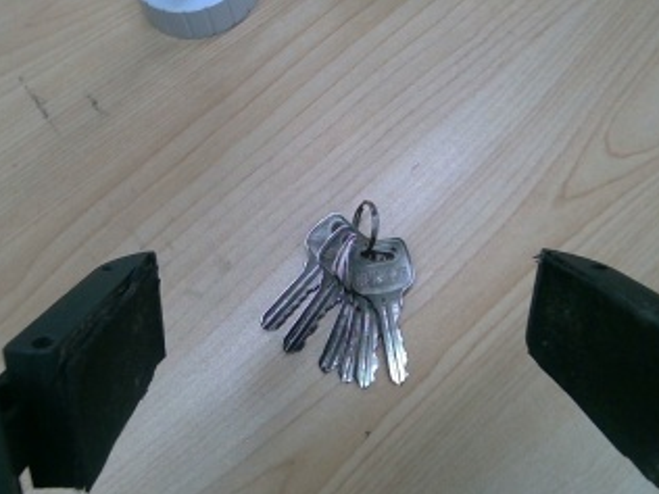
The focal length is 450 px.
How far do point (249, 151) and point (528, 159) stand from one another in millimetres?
113

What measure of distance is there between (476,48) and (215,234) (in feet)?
0.45

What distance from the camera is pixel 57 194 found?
0.18 meters

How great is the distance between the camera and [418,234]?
0.18 metres

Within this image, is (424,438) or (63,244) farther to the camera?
(63,244)

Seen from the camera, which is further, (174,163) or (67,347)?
(174,163)

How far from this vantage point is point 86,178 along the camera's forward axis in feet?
0.61

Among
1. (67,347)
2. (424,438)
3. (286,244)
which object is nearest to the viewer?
(67,347)

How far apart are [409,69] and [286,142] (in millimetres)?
63

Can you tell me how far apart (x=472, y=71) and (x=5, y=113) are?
0.21 meters

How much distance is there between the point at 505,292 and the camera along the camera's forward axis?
16.9cm

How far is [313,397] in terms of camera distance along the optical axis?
15.9cm

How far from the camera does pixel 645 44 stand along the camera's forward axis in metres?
0.20

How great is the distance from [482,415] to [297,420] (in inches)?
2.49

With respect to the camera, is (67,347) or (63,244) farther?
(63,244)

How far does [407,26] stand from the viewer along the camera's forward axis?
0.20m

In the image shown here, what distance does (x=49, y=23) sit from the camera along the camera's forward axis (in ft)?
0.69

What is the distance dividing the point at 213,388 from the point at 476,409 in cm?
9.2

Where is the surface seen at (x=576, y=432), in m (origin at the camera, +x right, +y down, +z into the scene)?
(0.081, 0.062, 0.155)

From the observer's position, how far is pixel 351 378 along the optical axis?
161 mm

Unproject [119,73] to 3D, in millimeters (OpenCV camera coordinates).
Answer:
(-97, -80, 201)

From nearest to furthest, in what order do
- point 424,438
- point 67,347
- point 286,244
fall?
point 67,347 < point 424,438 < point 286,244

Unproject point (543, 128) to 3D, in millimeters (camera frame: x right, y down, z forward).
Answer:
(86, -48, 189)
